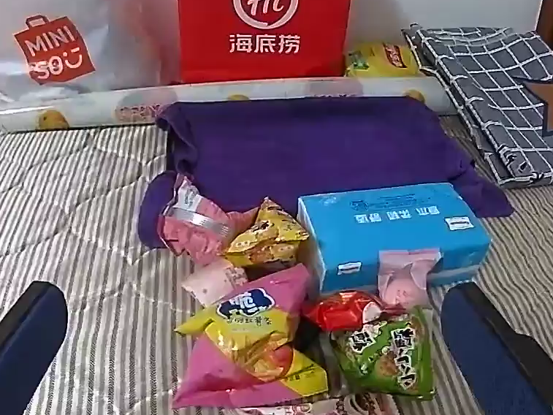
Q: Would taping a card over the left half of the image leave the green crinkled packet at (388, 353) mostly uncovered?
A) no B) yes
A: B
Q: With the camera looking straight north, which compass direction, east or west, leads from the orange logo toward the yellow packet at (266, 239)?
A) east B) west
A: A
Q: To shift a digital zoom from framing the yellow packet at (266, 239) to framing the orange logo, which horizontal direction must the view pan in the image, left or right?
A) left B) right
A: A
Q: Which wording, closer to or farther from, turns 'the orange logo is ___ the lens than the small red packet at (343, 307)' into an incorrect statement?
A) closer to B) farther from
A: A
